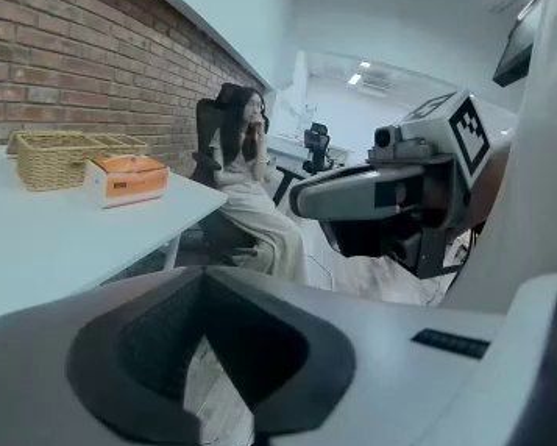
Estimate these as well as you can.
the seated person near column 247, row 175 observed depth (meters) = 1.262
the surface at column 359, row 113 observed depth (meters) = 5.005
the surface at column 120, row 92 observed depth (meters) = 0.710
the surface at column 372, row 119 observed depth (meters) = 5.013
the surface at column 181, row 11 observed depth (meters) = 0.758
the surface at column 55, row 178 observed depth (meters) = 0.309
